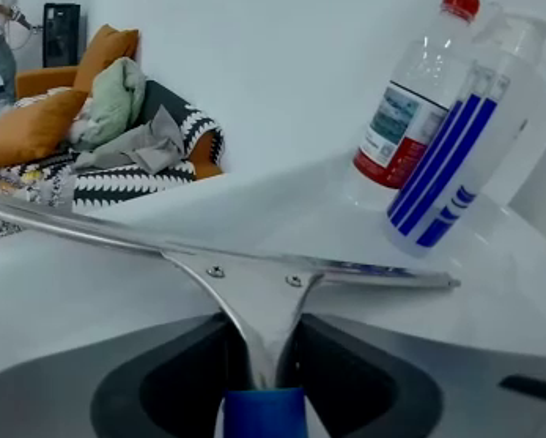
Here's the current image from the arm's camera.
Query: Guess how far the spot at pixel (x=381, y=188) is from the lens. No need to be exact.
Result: ~22 centimetres
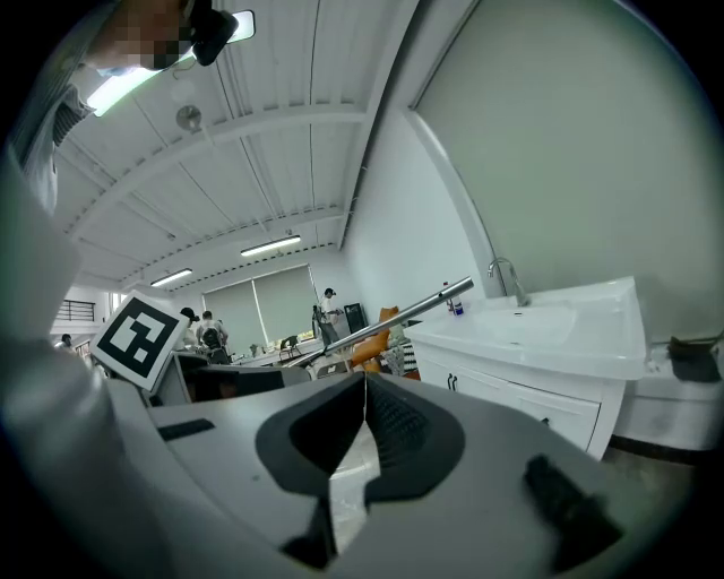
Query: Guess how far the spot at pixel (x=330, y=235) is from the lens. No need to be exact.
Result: ~435 centimetres
